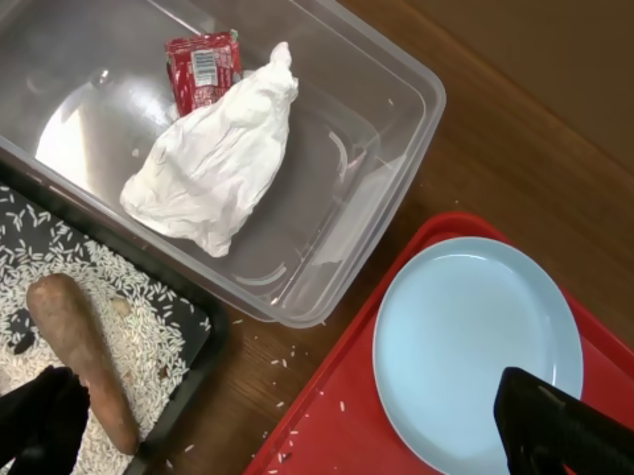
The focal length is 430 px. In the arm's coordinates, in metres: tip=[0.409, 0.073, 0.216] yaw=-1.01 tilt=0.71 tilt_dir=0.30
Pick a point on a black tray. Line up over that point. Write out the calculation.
Black tray: at (198, 329)
Where the gripper would land: (222, 352)
Gap right in the image ≈ -0.017 m
Gap up in the image ≈ 0.016 m
Image right, in the arm's axes = (cos(yaw), sin(yaw)) = (cos(-1.01), sin(-1.01)) = (0.532, -0.847)
Image up, in the arm's axes = (-sin(yaw), cos(yaw)) = (0.847, 0.532)
Move = gap right × image right + gap up × image up = -0.017 × (0.532, -0.847) + 0.016 × (0.847, 0.532) = (0.005, 0.023) m
New position = tip + move = (0.409, 0.073) + (0.005, 0.023) = (0.414, 0.096) m
Distance to move = √(0.005² + 0.023²) = 0.024 m
Lined up to begin with (within 0.02 m)? 0.024 ≥ 0.02, so no
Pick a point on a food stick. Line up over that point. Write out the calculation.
Food stick: at (79, 350)
Where the gripper would land: (222, 352)
Gap right in the image ≈ -0.090 m
Gap up in the image ≈ 0.002 m
Image right, in the arm's axes = (cos(yaw), sin(yaw)) = (cos(-1.01), sin(-1.01)) = (0.532, -0.847)
Image up, in the arm's axes = (-sin(yaw), cos(yaw)) = (0.847, 0.532)
Move = gap right × image right + gap up × image up = -0.090 × (0.532, -0.847) + 0.002 × (0.847, 0.532) = (-0.046, 0.077) m
New position = tip + move = (0.409, 0.073) + (-0.046, 0.077) = (0.363, 0.150) m
Distance to move = √((-0.046)² + 0.077²) = 0.090 m
Lined up to begin with (within 0.02 m)? 0.090 ≥ 0.02, so no
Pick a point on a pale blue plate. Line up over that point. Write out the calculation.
Pale blue plate: at (476, 350)
Where the gripper would land: (222, 352)
Gap right in the image ≈ 0.205 m
Gap up in the image ≈ 0.001 m
Image right, in the arm's axes = (cos(yaw), sin(yaw)) = (cos(-1.01), sin(-1.01)) = (0.532, -0.847)
Image up, in the arm's axes = (-sin(yaw), cos(yaw)) = (0.847, 0.532)
Move = gap right × image right + gap up × image up = 0.205 × (0.532, -0.847) + 0.001 × (0.847, 0.532) = (0.110, -0.173) m
New position = tip + move = (0.409, 0.073) + (0.110, -0.173) = (0.519, -0.100) m
Distance to move = √(0.110² + (-0.173)²) = 0.205 m
Lined up to begin with (within 0.02 m)? 0.205 ≥ 0.02, so no
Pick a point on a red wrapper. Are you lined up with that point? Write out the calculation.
Red wrapper: at (202, 60)
Where the gripper would land: (222, 352)
Gap right in the image ≈ -0.026 m
Gap up in the image ≈ 0.211 m
Image right, in the arm's axes = (cos(yaw), sin(yaw)) = (cos(-1.01), sin(-1.01)) = (0.532, -0.847)
Image up, in the arm's axes = (-sin(yaw), cos(yaw)) = (0.847, 0.532)
Move = gap right × image right + gap up × image up = -0.026 × (0.532, -0.847) + 0.211 × (0.847, 0.532) = (0.165, 0.134) m
New position = tip + move = (0.409, 0.073) + (0.165, 0.134) = (0.574, 0.207) m
Distance to move = √(0.165² + 0.134²) = 0.213 m
Lined up (within 0.02 m)? 0.213 ≥ 0.02, so no
